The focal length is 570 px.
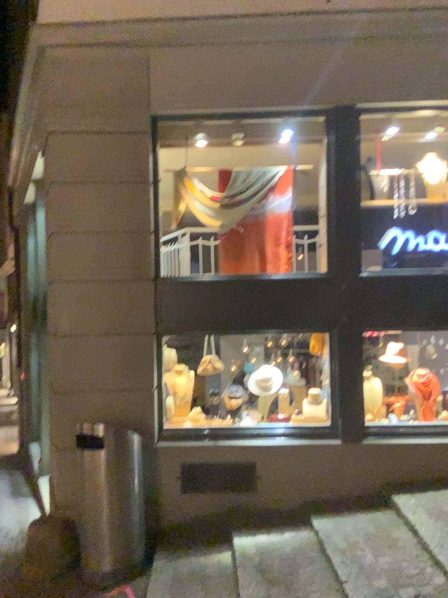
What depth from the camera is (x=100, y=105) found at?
476 centimetres

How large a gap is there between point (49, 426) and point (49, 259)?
1.41 meters

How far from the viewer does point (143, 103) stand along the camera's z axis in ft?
15.8

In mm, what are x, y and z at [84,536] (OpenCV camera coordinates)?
(-1063, 1806, 4324)

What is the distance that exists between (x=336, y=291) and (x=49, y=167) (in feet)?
8.70

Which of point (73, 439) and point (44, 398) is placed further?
point (44, 398)

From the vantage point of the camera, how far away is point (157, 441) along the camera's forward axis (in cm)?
483

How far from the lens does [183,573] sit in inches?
162

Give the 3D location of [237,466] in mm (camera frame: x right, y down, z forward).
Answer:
(114, 1410, 4817)

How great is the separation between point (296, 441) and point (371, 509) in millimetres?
815

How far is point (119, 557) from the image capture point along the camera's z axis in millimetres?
4296

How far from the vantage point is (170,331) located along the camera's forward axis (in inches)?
195

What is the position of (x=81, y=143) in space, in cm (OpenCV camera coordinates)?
(-120, -131, 477)

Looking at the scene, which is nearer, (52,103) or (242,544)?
(242,544)

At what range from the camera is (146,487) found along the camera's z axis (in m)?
4.83

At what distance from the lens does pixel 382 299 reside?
16.3 ft

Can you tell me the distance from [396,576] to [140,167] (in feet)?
11.7

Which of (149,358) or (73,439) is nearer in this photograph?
(73,439)

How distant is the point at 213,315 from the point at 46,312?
4.66 feet

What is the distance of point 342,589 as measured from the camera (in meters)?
3.48

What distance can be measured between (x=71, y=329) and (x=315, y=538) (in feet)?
8.36
